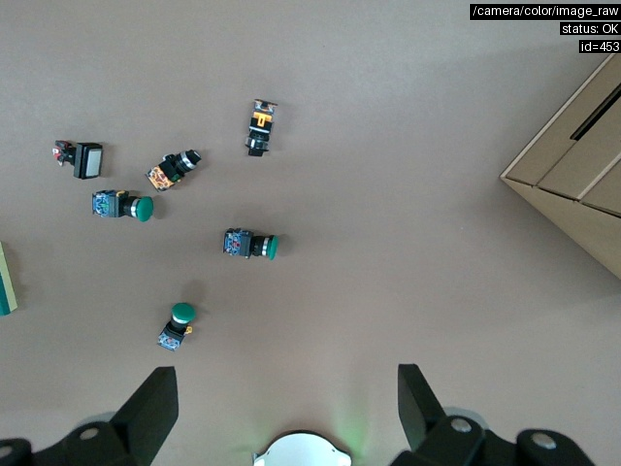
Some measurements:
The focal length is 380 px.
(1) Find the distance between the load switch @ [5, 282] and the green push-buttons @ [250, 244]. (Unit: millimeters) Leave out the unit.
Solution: 407
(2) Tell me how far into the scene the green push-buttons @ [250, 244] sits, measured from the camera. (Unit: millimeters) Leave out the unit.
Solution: 568
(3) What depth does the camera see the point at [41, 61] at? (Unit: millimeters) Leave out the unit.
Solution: 511
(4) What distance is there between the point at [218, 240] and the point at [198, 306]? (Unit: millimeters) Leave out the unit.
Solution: 124
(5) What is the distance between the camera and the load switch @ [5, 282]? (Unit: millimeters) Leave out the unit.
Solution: 599
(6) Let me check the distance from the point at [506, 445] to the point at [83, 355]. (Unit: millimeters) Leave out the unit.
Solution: 737
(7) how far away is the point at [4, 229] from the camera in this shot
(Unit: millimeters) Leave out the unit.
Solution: 585
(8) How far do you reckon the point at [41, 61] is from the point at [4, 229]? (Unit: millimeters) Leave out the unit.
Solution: 266
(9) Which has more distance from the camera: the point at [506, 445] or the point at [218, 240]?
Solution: point at [218, 240]
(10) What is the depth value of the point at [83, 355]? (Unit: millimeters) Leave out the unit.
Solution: 658
